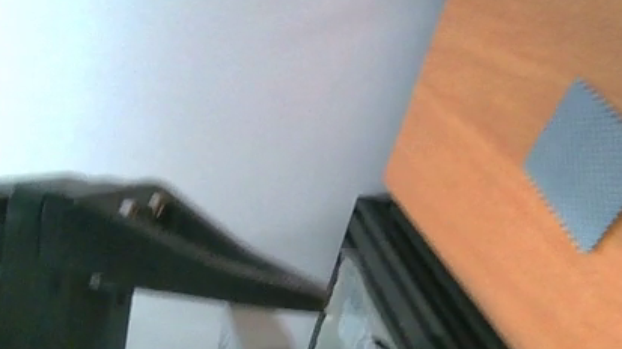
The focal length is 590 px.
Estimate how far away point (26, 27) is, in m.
0.445
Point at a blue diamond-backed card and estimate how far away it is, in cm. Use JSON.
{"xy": [589, 163], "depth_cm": 31.3}
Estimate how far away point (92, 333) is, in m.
0.188
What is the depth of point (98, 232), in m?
0.154
